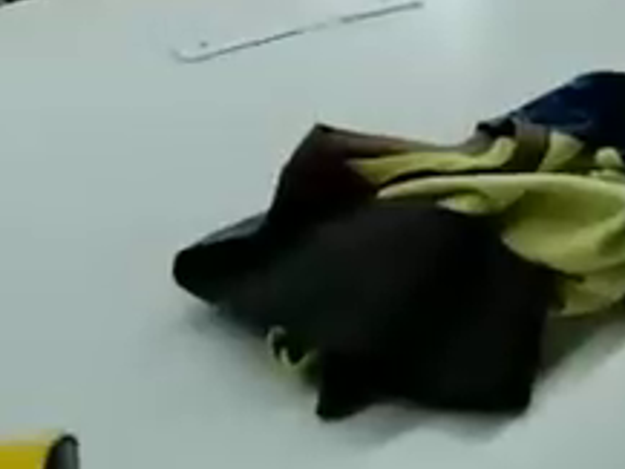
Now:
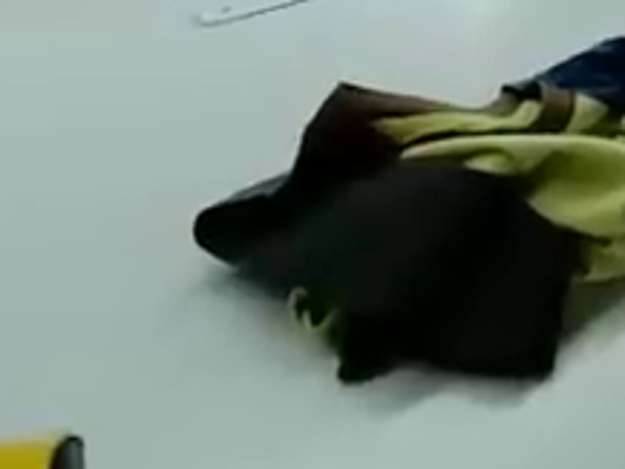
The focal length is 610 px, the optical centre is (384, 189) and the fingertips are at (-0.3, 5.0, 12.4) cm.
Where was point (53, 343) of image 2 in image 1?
[37, 374]
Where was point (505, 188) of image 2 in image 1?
[480, 227]
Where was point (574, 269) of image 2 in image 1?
[550, 304]
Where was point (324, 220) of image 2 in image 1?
[300, 260]
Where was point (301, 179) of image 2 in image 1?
[277, 220]
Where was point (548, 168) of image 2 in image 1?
[522, 206]
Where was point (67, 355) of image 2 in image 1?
[51, 385]
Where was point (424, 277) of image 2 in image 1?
[400, 316]
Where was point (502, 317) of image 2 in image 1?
[477, 355]
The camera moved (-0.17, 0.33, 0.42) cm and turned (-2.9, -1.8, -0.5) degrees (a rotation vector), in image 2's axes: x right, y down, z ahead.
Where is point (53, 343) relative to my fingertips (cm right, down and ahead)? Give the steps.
Same point in image 1: (37, 374)
Lens distortion: too large to triangulate
Depth ~ 23.8 cm
Right of the camera ~ -14.8 cm
Down from the camera ~ 6.9 cm
Offset = (right, down, depth) - fingertips = (-14.8, 6.9, 23.8) - (-0.3, 5.0, 12.4) = (-14.5, 1.9, 11.4) cm
Between the fingers? no
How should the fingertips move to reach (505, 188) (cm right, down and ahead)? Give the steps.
Same point in image 1: (480, 227)
Lens distortion: small
Corrected for the turn = (480, 227) rotated by (2.9, 1.8, 0.5) degrees = (499, 197)
Disparity in y = 197 - 188 = 9 px, too small to triangulate
Depth ~ 24.2 cm
Right of the camera = (x - centre x) * depth / focal length = (505 - 384) * 24.2 / 610 = 4.8 cm
Down from the camera = (y - centre y) * depth / focal length = (188 - 189) * 24.2 / 610 = 0.0 cm
Offset = (right, down, depth) - fingertips = (4.8, 0.0, 24.2) - (-0.3, 5.0, 12.4) = (5.1, -5.0, 11.8) cm
Between the fingers? no
